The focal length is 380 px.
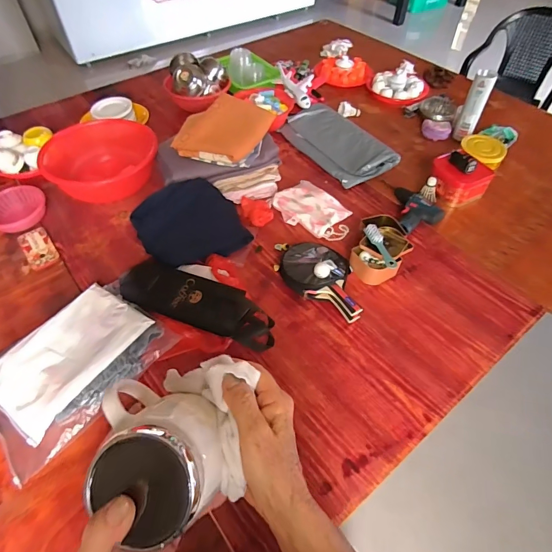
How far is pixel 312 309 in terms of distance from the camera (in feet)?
3.082

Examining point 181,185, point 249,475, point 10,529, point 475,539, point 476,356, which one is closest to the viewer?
point 249,475

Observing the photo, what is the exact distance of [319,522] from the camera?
0.296 meters

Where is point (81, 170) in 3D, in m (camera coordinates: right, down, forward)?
(-0.643, -0.348, 1.252)

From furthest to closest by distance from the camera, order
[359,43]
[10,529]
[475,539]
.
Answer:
[359,43]
[475,539]
[10,529]

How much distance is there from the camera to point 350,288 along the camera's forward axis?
985mm

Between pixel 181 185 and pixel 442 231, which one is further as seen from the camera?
pixel 442 231

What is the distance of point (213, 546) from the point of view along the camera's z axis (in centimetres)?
61.6

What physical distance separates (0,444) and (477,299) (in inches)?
43.51

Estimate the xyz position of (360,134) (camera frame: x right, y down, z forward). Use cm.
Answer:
(29.8, -50.1, 134.5)

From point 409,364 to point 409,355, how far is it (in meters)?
0.023

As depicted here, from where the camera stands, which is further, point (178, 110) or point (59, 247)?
point (178, 110)

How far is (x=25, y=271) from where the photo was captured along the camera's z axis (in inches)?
40.06

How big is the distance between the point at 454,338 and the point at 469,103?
0.863 meters

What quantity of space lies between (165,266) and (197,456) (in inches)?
29.37

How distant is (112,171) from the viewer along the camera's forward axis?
1.265m

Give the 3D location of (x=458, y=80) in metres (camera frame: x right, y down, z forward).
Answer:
(0.803, -0.858, 1.665)

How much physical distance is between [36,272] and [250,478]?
95.9 centimetres

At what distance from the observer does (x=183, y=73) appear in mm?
1383

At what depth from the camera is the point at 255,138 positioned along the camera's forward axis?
1.131 meters

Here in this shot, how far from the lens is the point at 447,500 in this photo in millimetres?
1432

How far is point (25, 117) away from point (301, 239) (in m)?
1.323

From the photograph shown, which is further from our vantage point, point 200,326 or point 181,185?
point 181,185
